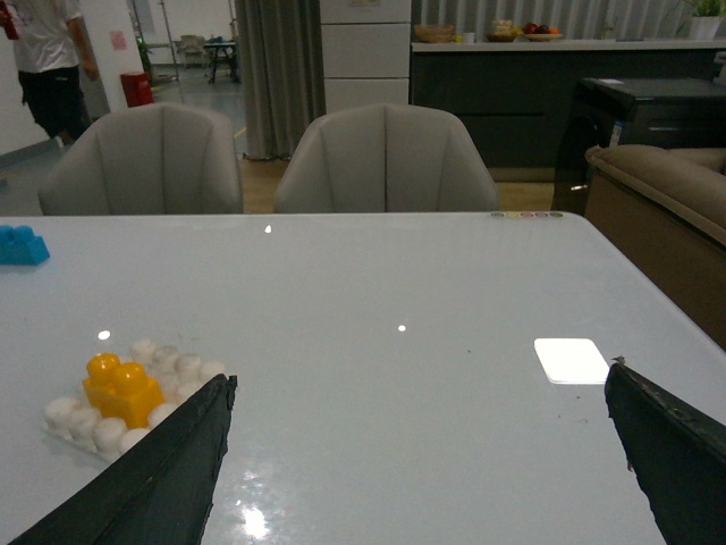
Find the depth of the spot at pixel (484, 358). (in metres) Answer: 0.513m
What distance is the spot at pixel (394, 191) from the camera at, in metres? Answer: 1.003m
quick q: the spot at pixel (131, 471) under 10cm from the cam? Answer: yes
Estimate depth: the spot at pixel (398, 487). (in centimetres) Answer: 37.1cm
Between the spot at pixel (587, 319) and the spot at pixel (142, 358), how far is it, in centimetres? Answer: 53.1cm
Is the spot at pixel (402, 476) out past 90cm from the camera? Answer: no
